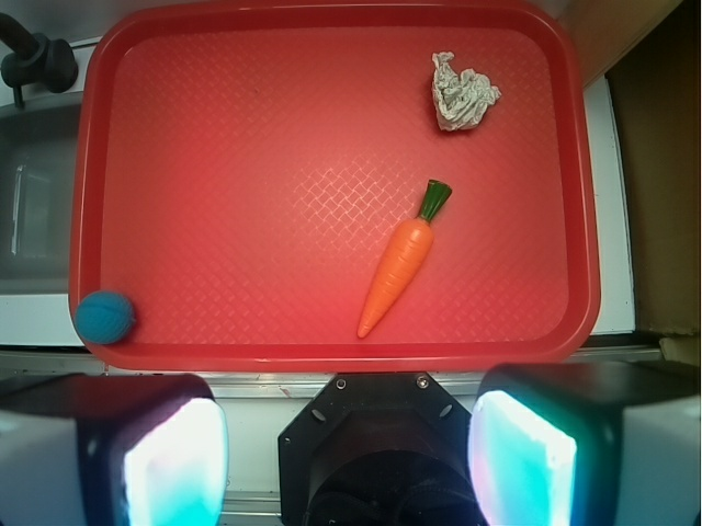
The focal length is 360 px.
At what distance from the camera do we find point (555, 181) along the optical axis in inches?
11.39

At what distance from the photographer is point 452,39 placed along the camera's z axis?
0.991 feet

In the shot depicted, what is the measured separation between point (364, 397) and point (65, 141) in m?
0.348

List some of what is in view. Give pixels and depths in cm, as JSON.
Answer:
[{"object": "blue ball", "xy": [105, 318], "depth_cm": 26.1}, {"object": "red tray", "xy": [329, 353], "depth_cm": 27.2}, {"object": "white paper", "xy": [462, 92], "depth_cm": 28.3}, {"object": "toy carrot", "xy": [399, 263], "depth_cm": 27.6}]

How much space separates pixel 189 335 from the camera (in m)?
0.288

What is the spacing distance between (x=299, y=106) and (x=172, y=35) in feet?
0.456

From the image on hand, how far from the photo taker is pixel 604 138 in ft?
0.978

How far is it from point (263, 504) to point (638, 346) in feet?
1.095

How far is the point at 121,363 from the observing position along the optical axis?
276 mm

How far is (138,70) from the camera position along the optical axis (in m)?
0.308

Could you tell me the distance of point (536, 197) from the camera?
0.947 feet

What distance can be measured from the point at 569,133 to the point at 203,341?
1.116 feet

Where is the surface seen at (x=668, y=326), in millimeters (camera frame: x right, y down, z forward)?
(259, 45, 256)

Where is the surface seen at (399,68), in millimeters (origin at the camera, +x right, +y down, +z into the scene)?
(56, -170, 302)

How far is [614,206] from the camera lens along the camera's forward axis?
0.966 ft
